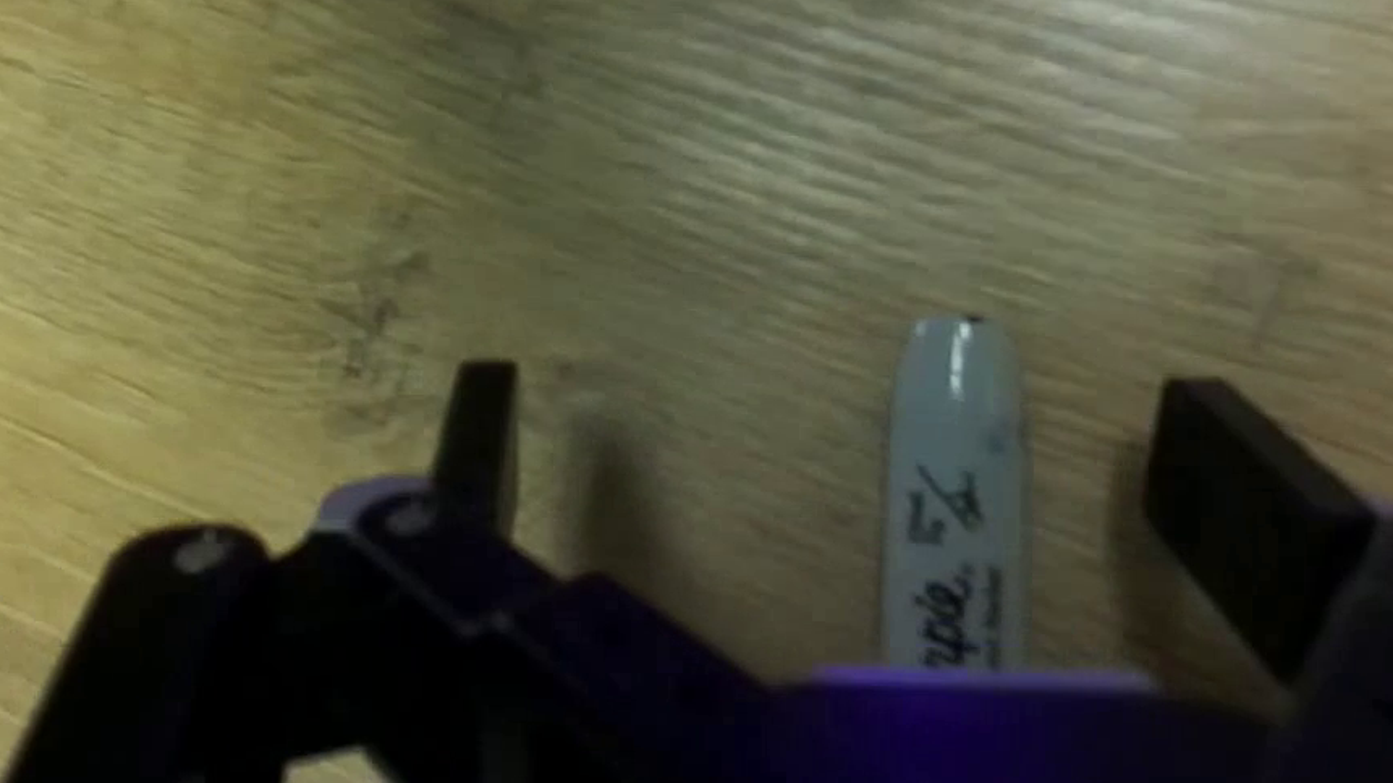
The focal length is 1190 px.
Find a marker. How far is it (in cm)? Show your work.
Pixel: (956, 521)
Edges: (885, 491), (1027, 493)
Size in the image = sqrt((1027 - 885)**2 + (493 - 491)**2) = 142 px
Real size ~ 2.0 cm
Distance from the camera = focal length * real size / size in the image = 1190 * 2.0 / 142 = 16.8 cm
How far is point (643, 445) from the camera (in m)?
0.20
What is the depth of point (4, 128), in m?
0.24
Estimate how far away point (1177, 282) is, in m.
0.18
